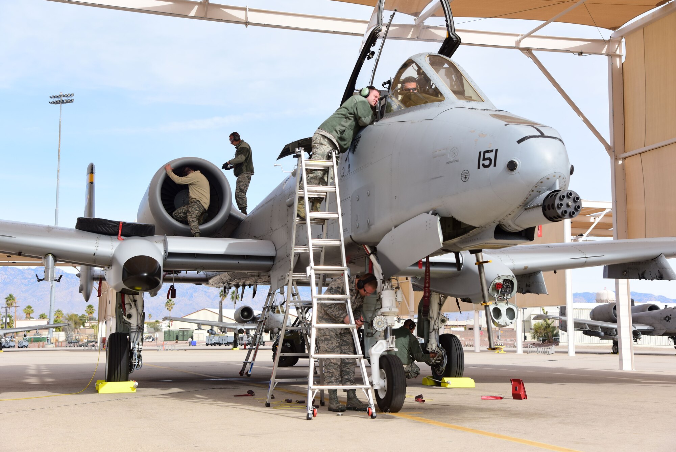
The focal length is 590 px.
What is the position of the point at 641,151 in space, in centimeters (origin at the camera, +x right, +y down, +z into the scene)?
(716, -175, 1397)

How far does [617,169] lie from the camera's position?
48.1 ft

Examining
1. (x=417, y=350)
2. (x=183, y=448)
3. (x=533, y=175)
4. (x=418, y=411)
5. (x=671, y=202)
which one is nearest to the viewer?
(x=183, y=448)

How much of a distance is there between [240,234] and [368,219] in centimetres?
542

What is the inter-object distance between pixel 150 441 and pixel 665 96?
13287mm

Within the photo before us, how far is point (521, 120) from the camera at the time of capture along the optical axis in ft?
19.3

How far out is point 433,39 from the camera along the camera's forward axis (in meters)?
7.51

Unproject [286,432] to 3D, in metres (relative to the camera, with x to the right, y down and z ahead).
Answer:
(-0.42, 1.69, 4.86)

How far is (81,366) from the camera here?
63.3ft

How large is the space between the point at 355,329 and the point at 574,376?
8.84 metres

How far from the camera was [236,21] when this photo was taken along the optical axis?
1265cm

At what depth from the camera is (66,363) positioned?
22.6 meters

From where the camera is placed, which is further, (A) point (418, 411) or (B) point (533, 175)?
(A) point (418, 411)

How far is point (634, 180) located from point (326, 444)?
41.2ft

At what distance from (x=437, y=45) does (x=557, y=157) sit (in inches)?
115

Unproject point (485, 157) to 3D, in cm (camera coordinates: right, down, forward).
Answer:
(139, -64, 560)

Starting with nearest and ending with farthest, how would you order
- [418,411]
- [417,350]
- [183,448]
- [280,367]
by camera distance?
[183,448]
[418,411]
[417,350]
[280,367]

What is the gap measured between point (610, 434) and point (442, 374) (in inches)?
210

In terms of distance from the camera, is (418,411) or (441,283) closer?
(418,411)

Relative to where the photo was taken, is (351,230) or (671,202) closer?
(351,230)

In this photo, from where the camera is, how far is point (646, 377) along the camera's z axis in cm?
1271

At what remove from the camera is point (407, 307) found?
1538 inches

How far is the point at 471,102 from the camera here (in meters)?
6.55
